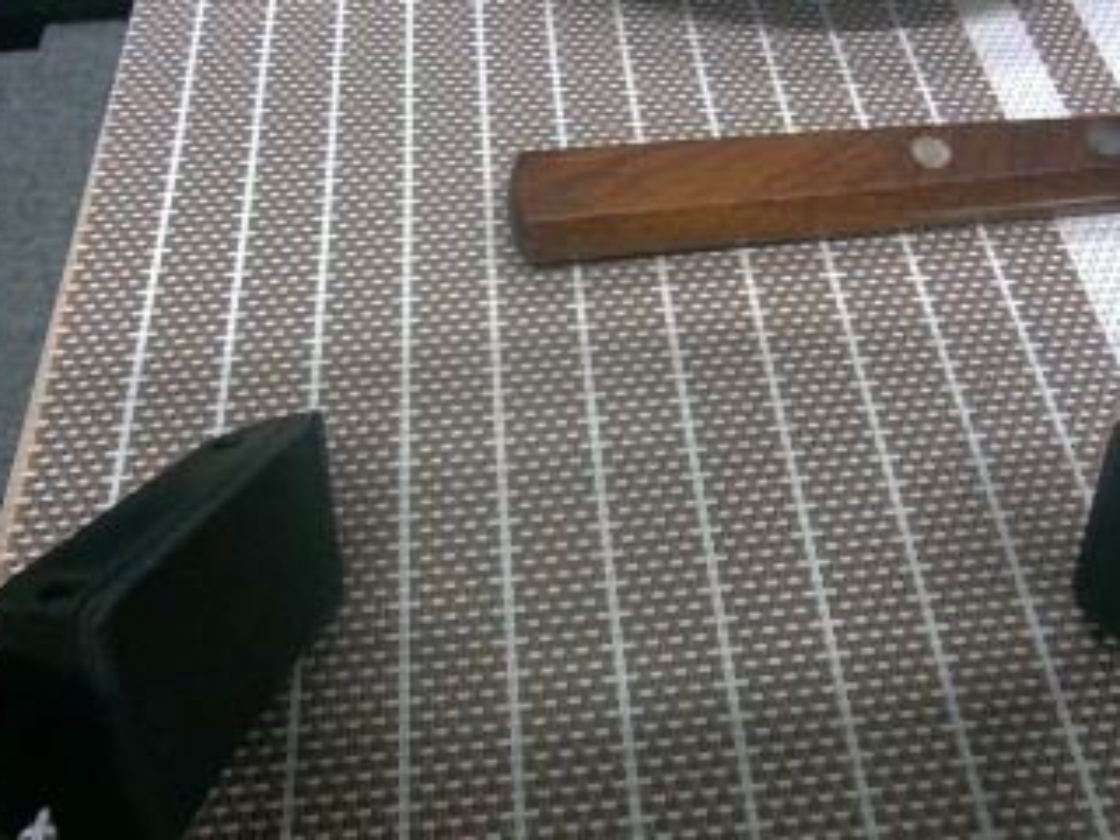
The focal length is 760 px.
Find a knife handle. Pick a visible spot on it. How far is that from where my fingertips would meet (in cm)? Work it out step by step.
Where the fingertips would meet: pixel (706, 463), depth ≈ 11.2 cm
Knife handle: pixel (736, 190), depth ≈ 11.1 cm
Forward = object depth − fingertip depth = 11.1 − 11.2 = -0.1 cm
Right of the fingertips ≈ 0.4 cm
Down from the fingertips ≈ -4.0 cm
Distance = √(forward² + right² + down²) = √((-0.1)² + 0.4² + (-4.0)²) = 4.0 cm
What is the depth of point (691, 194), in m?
0.110
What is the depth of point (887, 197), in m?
0.113
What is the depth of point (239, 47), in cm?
13.6
